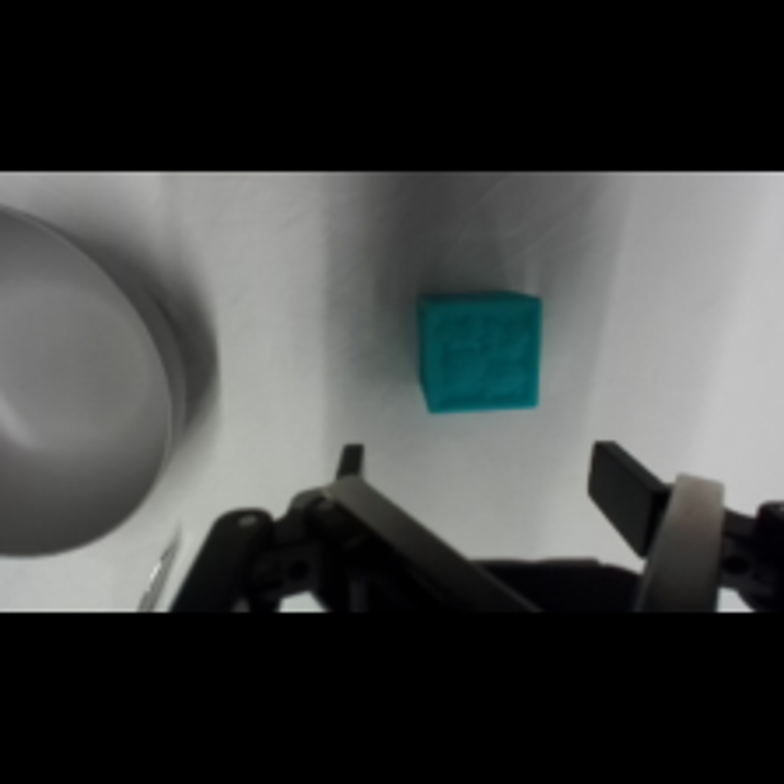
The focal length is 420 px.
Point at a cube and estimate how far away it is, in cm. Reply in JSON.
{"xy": [477, 351], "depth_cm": 20.2}
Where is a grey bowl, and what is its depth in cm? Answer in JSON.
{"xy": [71, 386], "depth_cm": 25.2}
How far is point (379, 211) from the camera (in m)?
0.23
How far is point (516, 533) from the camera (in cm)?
28.7
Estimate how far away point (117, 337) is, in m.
0.24
